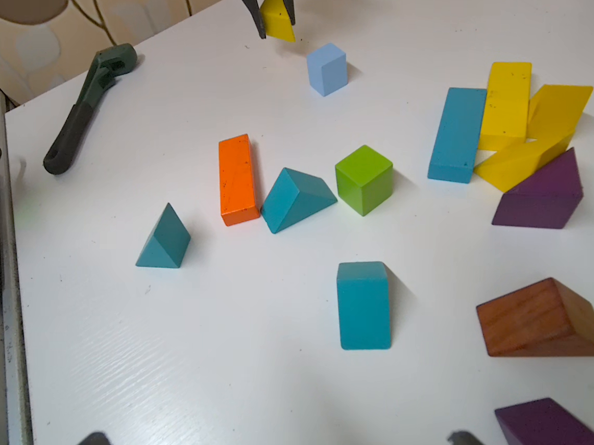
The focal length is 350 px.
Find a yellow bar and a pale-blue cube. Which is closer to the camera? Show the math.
Yellow bar: at (504, 119), depth: about 26.9 cm
Pale-blue cube: at (327, 60), depth: about 33.9 cm
Comparison: 26.9 < 33.9
Closer: yellow bar
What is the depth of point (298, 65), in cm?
39.9
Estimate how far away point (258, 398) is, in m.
0.21
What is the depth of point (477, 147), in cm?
26.0
